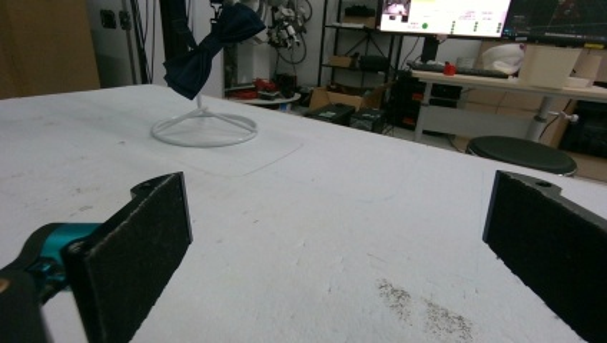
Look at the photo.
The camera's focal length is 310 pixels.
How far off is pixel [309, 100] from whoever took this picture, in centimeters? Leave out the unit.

312.2

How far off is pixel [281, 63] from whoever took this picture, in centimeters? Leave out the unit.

337.4

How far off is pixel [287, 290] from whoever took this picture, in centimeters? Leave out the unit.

17.5

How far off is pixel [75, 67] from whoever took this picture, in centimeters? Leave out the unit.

180.2

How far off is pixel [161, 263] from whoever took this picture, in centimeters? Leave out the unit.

7.6

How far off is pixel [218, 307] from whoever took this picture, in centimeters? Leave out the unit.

16.1

